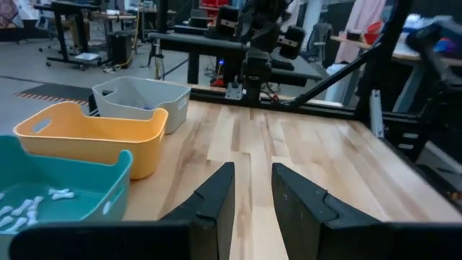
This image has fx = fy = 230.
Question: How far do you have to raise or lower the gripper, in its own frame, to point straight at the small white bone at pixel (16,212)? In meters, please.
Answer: down 0.138 m

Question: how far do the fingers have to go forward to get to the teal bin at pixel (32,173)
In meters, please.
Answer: 0.194 m

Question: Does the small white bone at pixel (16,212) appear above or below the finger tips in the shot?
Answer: below

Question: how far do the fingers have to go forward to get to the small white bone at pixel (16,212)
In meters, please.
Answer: 0.141 m

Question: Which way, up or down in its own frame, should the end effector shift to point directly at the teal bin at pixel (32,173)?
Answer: down

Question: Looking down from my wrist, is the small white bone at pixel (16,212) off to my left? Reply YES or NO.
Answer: YES

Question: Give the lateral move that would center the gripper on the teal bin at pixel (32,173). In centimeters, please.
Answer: left 29.8 cm

